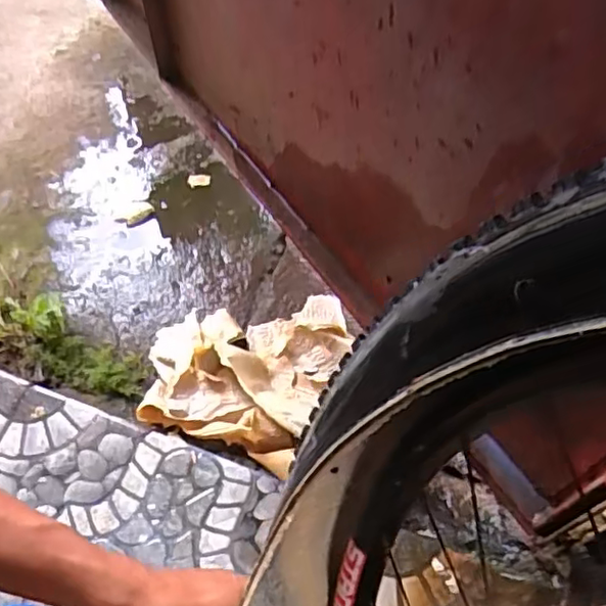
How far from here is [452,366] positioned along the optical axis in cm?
23.5

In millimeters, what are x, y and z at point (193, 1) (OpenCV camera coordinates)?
(-119, -317, 712)

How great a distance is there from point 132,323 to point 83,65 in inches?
18.09

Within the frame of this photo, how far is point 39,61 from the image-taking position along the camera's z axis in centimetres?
100.0

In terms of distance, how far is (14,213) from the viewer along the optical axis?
830 millimetres

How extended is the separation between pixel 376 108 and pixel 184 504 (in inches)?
15.24

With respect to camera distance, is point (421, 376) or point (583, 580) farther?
point (583, 580)

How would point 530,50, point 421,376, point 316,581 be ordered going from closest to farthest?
point 421,376, point 530,50, point 316,581

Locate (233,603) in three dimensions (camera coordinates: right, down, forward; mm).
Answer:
(-44, 192, 388)

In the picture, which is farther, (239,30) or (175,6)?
(175,6)

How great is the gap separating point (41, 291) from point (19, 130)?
0.30 meters

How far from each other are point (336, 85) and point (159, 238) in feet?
1.17

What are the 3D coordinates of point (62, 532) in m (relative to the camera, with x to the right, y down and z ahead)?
(-0.145, 0.139, 0.364)

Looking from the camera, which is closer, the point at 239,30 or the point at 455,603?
the point at 455,603

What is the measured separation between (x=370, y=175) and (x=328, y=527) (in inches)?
11.29

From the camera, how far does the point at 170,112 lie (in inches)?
36.29

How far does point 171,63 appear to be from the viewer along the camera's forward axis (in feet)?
2.67

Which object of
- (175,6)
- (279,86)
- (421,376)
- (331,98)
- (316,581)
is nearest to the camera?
(421,376)

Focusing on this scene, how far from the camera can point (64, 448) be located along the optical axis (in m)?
0.62

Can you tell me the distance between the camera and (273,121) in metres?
0.68

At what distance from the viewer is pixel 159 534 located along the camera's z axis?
1.898ft

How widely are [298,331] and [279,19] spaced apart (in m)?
0.30

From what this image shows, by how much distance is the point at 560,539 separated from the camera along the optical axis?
60.0 centimetres
